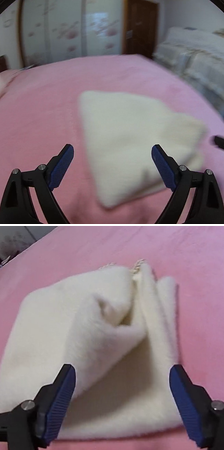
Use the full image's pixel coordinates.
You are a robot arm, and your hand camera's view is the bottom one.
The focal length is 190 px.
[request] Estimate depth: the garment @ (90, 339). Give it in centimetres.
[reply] 17.7 cm
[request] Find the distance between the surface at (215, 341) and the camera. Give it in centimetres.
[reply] 20.0 cm
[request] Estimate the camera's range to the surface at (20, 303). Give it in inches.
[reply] 24.1 in
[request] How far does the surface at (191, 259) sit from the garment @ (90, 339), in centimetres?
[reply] 24.4 cm
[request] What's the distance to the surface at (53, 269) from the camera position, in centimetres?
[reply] 63.1 cm
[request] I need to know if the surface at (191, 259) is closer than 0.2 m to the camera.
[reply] no
